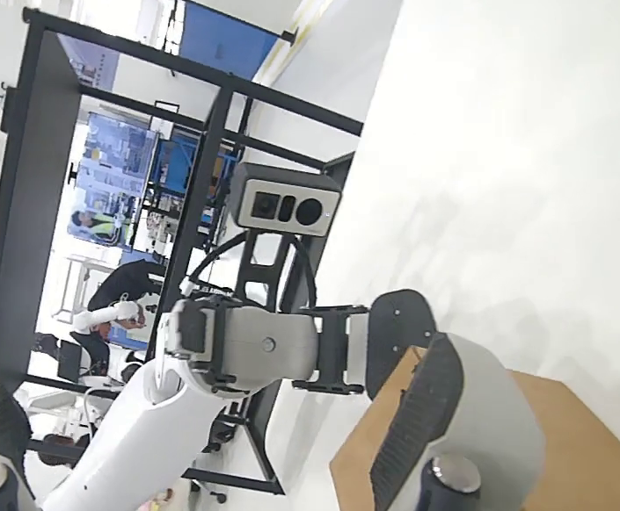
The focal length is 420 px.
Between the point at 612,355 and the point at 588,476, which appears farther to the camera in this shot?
the point at 612,355

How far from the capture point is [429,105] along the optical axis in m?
0.398

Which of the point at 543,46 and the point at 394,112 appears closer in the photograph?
the point at 543,46

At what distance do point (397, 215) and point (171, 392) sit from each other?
0.248m

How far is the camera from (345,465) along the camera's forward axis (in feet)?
0.633

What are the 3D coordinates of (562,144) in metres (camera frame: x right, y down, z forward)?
(0.136, -0.059, 0.263)

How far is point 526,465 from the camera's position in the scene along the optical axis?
0.078 m

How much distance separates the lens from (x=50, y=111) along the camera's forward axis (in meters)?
0.742

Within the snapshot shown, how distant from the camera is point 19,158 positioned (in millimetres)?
642

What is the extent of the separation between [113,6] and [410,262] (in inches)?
214.38

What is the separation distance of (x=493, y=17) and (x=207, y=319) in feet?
1.039

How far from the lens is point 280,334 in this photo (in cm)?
23.8

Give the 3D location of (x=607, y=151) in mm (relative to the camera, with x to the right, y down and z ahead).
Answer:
(144, -49, 236)

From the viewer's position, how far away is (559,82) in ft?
0.913

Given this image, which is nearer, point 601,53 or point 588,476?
point 588,476

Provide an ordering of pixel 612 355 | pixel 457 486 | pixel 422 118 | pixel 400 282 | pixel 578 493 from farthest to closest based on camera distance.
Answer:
pixel 422 118, pixel 400 282, pixel 612 355, pixel 578 493, pixel 457 486

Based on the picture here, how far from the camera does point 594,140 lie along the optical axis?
24.5 cm

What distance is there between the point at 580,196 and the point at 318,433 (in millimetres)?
277

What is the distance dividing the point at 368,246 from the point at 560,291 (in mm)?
201

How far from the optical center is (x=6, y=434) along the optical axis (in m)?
0.081

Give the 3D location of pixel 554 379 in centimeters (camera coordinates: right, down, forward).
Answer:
(11.3, 5.9, 21.1)

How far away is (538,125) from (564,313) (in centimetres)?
11.9

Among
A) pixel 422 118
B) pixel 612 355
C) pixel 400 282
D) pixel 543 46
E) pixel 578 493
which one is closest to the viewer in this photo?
pixel 578 493
